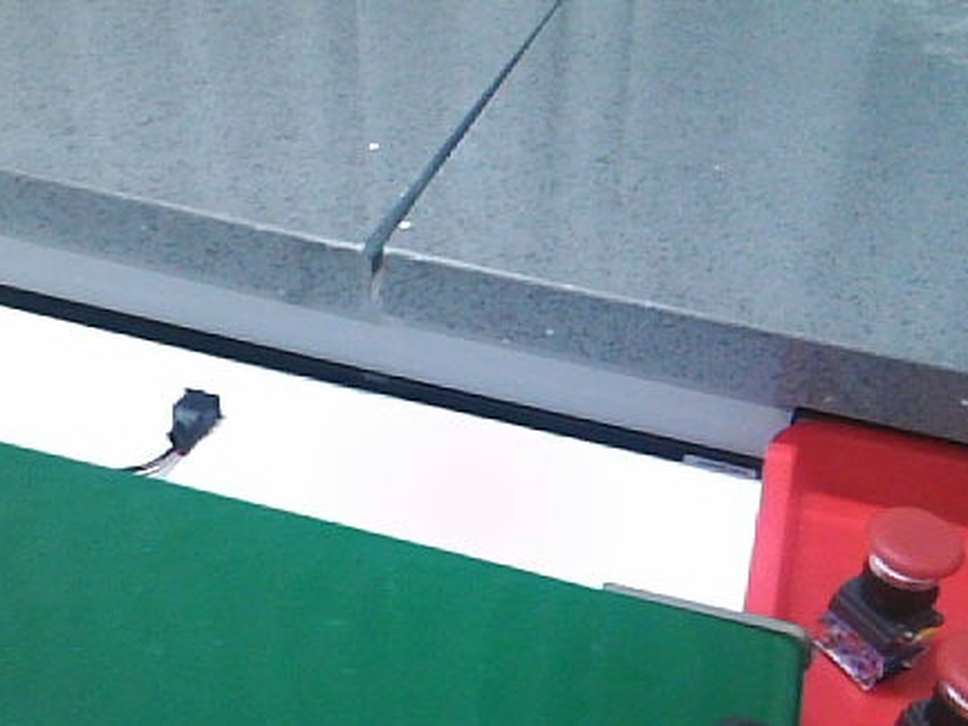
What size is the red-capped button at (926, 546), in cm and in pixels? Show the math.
Actual size: about 3.5 cm
Edges: (870, 546), (962, 546)
Size in pixels = 962 - 870 = 92 px
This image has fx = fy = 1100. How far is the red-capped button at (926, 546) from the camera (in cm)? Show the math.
Depth = focal length * actual size / size in pixels = 1100 * 3.5 / 92 = 41.8 cm
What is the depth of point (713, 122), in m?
0.689
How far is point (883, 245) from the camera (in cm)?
58.2
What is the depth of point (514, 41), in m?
0.770
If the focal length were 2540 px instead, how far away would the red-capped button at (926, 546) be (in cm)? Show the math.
Depth = focal length * actual size / size in pixels = 2540 * 3.5 / 92 = 96.6 cm
